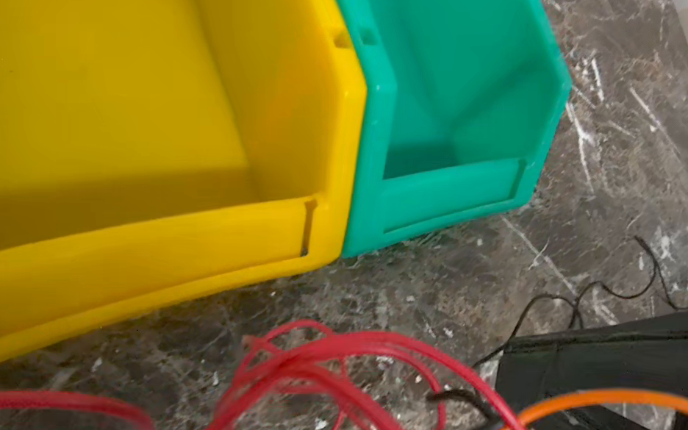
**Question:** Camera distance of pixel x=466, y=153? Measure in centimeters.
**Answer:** Approximately 27.8 centimeters.

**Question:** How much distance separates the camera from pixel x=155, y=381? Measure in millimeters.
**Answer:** It's about 184 millimeters away.

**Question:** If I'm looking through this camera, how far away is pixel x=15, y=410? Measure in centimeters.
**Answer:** Estimated at 16.8 centimeters.

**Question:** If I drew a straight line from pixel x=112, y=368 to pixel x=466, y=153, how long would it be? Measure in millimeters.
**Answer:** I'd say 193 millimeters.

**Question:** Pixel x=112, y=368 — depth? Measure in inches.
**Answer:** 7.1 inches or so.

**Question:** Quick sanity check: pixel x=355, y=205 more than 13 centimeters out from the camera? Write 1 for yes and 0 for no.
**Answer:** 1

